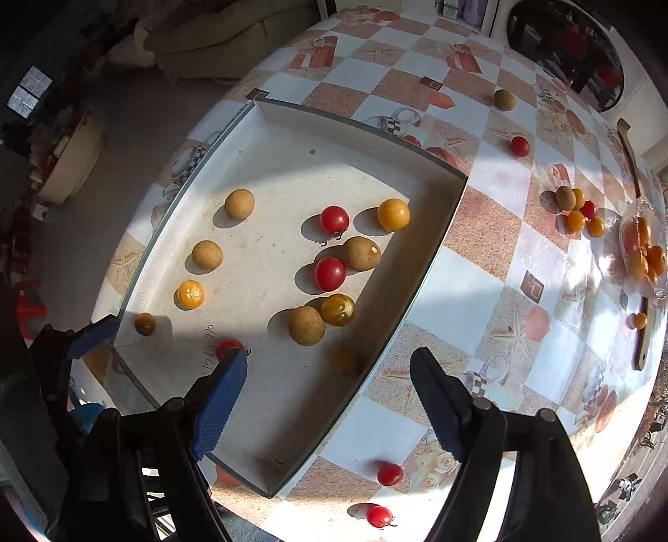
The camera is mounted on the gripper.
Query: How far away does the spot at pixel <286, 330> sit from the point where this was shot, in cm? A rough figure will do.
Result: approx. 19 cm
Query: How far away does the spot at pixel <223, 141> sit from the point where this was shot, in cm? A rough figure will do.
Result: approx. 20 cm
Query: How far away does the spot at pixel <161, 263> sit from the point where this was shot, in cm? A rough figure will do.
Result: approx. 21 cm
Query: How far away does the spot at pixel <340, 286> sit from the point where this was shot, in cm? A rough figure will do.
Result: approx. 18 cm
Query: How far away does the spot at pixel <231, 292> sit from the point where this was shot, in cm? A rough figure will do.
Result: approx. 20 cm
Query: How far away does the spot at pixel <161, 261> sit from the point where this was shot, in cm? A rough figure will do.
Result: approx. 21 cm
